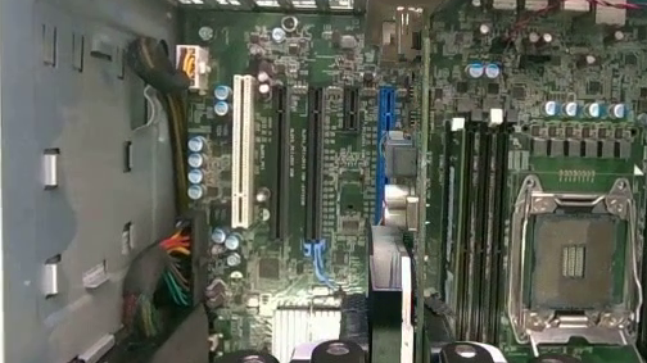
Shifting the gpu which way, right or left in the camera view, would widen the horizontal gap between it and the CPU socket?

Left

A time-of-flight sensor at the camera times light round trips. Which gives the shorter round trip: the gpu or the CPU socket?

The gpu

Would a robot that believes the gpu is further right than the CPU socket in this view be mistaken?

Yes

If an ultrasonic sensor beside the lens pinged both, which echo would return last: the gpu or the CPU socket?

The CPU socket

